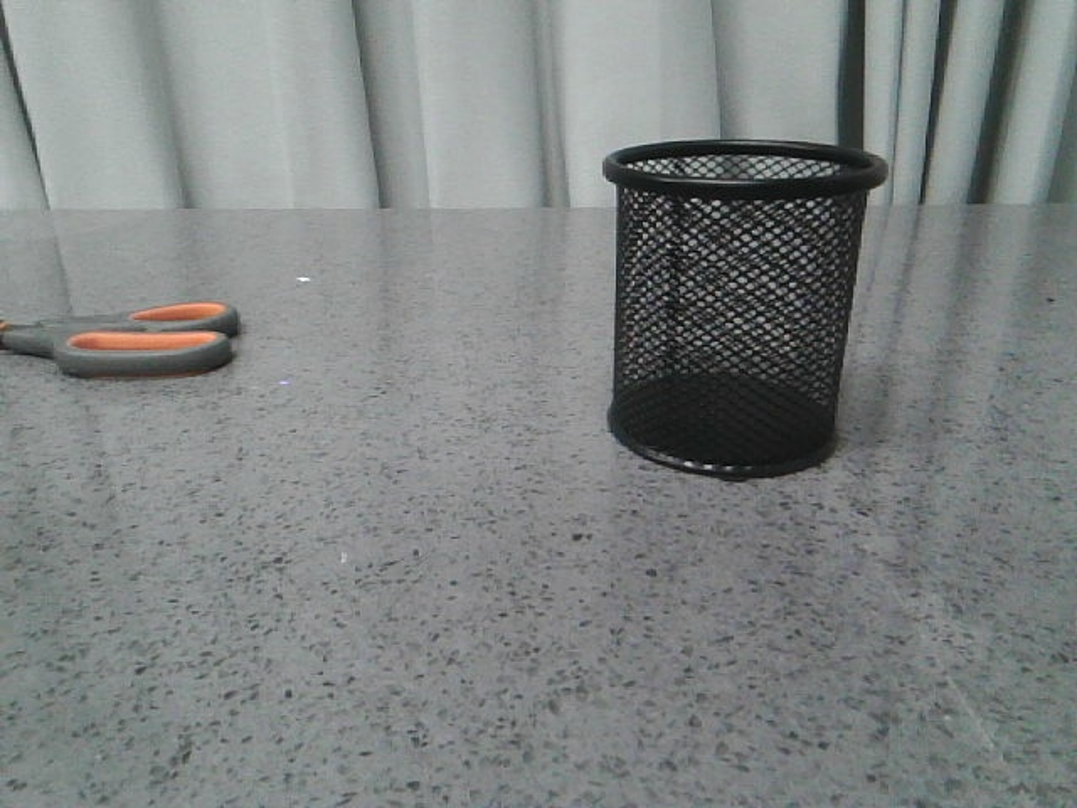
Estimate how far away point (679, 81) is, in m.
0.628
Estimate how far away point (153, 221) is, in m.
0.672
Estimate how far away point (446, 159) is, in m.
0.656
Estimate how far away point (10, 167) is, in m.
0.656
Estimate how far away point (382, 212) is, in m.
0.712
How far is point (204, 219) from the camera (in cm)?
71.3
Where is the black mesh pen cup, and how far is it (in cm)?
(736, 297), 24.9 cm
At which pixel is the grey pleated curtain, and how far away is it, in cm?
(105, 103), 63.7 cm
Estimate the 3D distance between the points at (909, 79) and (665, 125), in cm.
19.7
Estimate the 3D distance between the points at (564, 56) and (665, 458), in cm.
48.3
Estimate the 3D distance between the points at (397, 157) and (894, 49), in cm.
40.5
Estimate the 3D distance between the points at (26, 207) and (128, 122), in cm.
11.6
